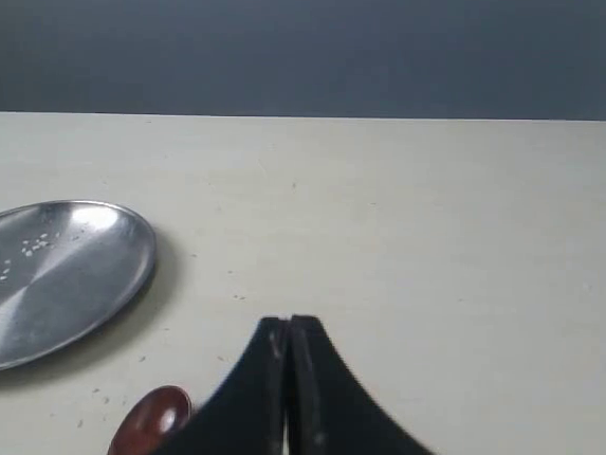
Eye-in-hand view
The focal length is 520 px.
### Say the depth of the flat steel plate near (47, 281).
About 41.2 cm.

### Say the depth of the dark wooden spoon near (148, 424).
About 28.9 cm.

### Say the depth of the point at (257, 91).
About 84.2 cm.

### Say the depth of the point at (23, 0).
About 79.5 cm.

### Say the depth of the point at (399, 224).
About 47.5 cm.

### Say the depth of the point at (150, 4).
About 78.2 cm.

